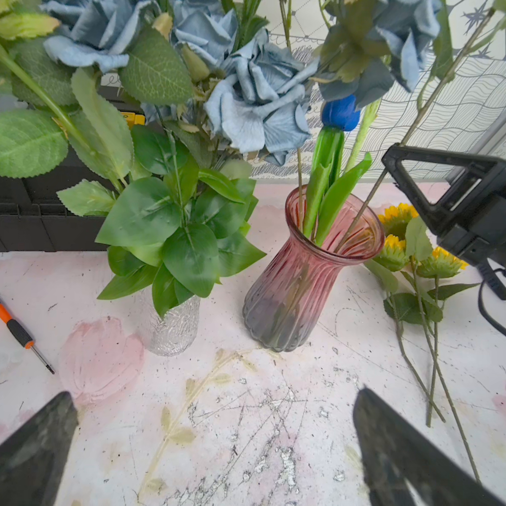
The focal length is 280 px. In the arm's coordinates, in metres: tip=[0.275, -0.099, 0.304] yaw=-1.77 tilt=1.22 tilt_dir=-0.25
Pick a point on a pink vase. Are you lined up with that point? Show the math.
Pink vase: pixel (292, 289)
Where the gripper would land if it went straight down: (180, 489)
Gap right in the image ≈ 0.110 m
Gap up in the image ≈ 0.158 m
Image right, in the arm's axes = (cos(yaw), sin(yaw)) = (cos(-1.77), sin(-1.77)) = (-0.198, -0.980)
Image up, in the arm's axes = (-sin(yaw), cos(yaw)) = (0.980, -0.198)
Move = gap right × image right + gap up × image up = 0.110 × (-0.198, -0.980) + 0.158 × (0.980, -0.198) = (0.133, -0.139) m
Goal = tip + move = (0.275, -0.099) + (0.133, -0.139) = (0.408, -0.238) m
Distance to move = √(0.133² + (-0.139)²) = 0.192 m
Lined up (within 0.02 m)? 0.192 ≥ 0.02, so no
